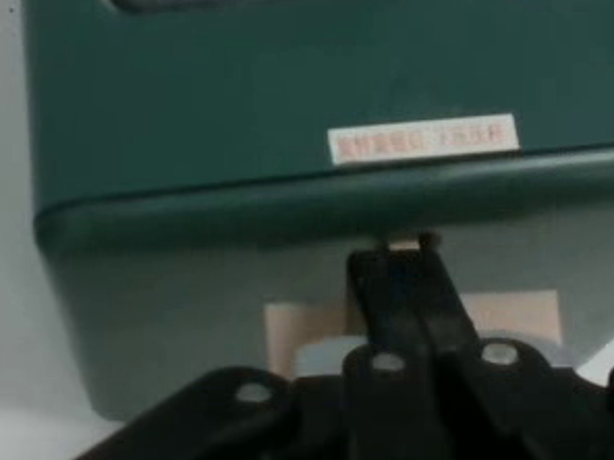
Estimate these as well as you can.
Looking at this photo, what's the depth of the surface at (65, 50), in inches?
Approximately 8.2in
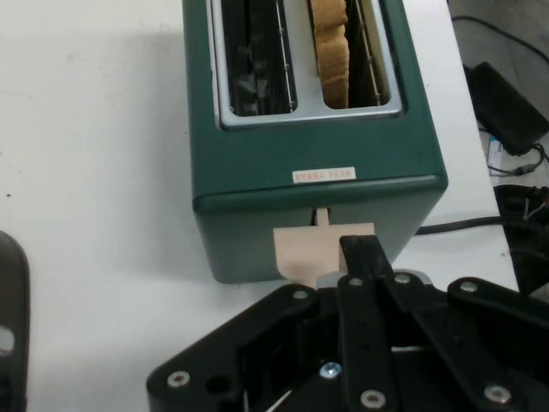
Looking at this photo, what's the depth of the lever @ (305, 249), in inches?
Approximately 10.1in
